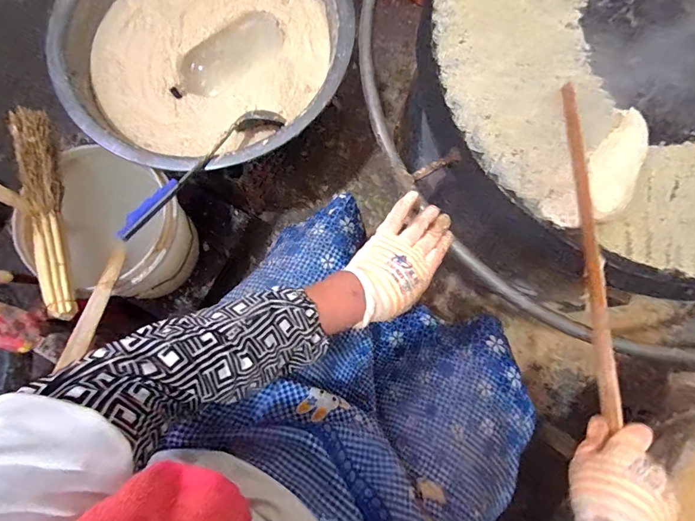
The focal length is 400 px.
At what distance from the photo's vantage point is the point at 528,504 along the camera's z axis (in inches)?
36.62

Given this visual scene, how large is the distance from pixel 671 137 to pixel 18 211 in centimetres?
93.4

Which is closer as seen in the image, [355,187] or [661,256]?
[661,256]

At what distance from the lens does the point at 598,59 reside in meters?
0.542

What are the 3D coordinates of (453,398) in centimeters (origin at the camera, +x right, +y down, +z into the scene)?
(12.5, 16.6, 49.2)

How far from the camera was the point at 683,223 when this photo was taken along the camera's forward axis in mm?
505

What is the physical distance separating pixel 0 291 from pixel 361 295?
0.494m

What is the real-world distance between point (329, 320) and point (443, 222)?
0.642ft

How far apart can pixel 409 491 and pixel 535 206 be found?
352 millimetres

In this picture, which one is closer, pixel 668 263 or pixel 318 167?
pixel 668 263

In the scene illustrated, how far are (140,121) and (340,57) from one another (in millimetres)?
376

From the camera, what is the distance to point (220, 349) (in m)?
0.326

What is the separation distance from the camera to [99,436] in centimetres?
22.0

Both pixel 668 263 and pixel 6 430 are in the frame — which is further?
pixel 668 263

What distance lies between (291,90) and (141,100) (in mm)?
278

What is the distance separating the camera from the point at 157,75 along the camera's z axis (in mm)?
713

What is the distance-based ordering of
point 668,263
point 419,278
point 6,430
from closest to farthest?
point 6,430
point 419,278
point 668,263

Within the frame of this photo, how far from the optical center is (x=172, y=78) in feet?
2.344

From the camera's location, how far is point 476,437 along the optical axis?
0.474 m

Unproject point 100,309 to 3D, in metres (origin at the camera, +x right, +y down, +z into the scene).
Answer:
(-0.348, 0.069, 0.525)

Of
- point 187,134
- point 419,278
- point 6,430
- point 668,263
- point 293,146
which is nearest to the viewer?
point 6,430

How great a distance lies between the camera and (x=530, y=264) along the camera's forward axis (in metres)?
0.679

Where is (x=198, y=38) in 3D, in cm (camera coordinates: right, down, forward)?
(-28.9, -42.7, 73.7)
